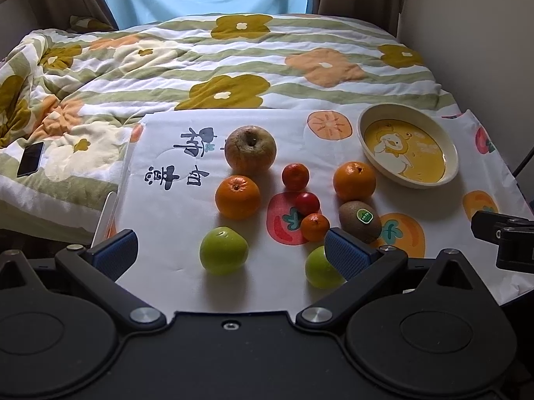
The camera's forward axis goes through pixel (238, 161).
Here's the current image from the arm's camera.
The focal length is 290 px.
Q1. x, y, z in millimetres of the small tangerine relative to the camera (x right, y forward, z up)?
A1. [88, 392, -15]

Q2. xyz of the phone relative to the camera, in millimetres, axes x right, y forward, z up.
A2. [-619, 746, 21]

